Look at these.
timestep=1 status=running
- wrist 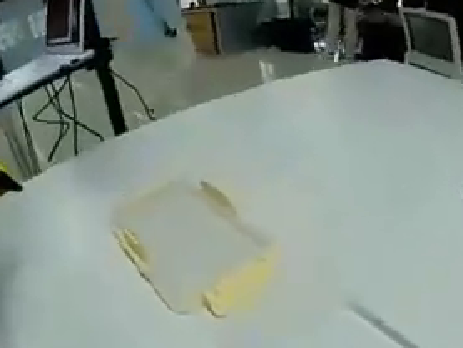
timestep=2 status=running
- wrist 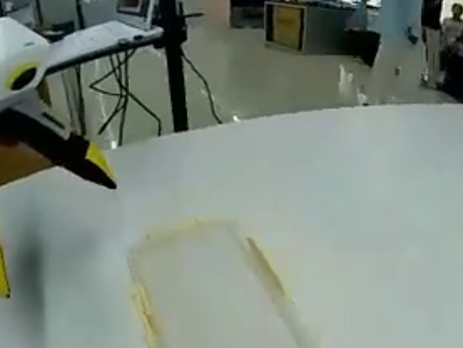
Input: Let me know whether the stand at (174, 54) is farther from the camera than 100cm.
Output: Nope.
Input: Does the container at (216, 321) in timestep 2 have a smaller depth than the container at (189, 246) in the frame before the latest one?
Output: Yep.
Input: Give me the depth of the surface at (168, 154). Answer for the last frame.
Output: 48.3cm.
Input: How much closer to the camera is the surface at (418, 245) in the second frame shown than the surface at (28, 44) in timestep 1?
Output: 381.1cm.
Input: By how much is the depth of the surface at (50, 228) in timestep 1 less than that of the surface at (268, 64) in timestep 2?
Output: 341.3cm.
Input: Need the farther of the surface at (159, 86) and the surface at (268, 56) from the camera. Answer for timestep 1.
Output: The surface at (268, 56).
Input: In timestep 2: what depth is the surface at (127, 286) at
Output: 27.9cm.
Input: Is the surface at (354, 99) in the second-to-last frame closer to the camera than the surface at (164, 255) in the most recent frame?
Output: Nope.
